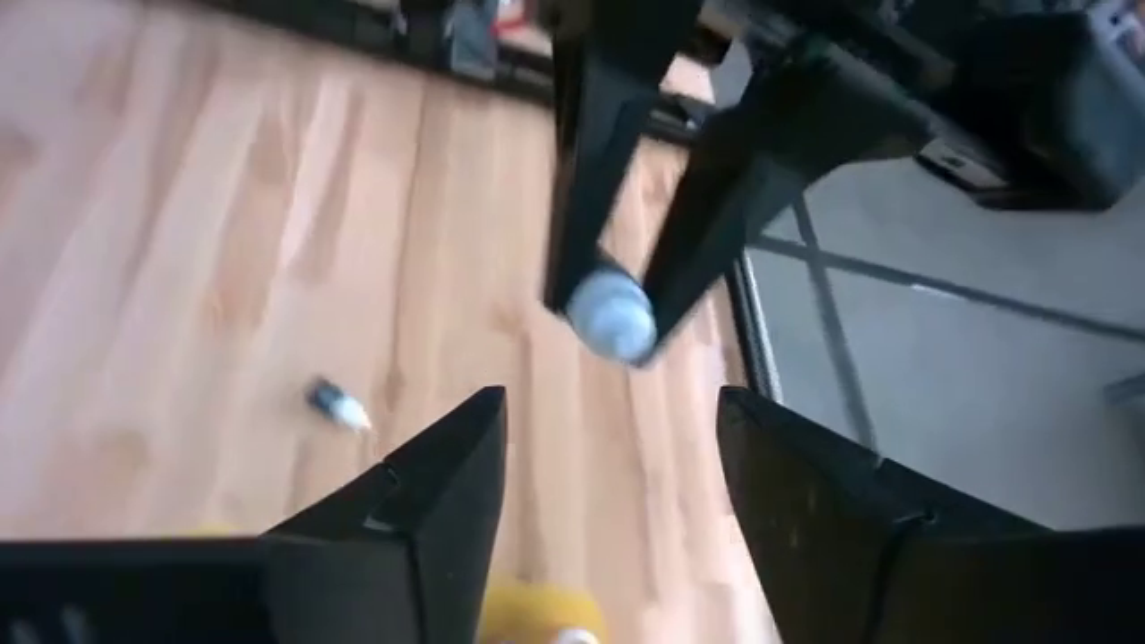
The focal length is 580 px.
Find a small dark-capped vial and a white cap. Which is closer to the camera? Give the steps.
Small dark-capped vial: at (328, 399), depth ≈ 42.0 cm
White cap: at (610, 306), depth ≈ 12.8 cm
Compare the depths: 12.8 < 42.0
Closer: white cap
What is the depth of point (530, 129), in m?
0.66
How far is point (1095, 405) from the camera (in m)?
2.41
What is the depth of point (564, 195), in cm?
12.7
